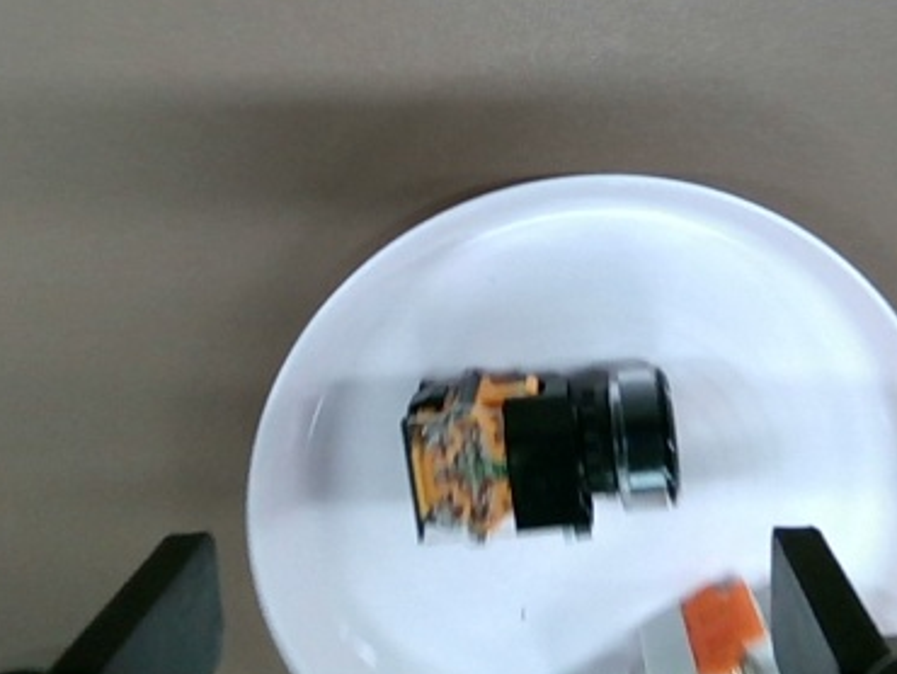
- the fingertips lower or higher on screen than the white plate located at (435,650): higher
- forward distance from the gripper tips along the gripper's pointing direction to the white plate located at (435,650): 96 millimetres
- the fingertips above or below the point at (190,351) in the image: below
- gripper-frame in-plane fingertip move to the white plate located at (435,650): 23 millimetres to the left / 80 millimetres down
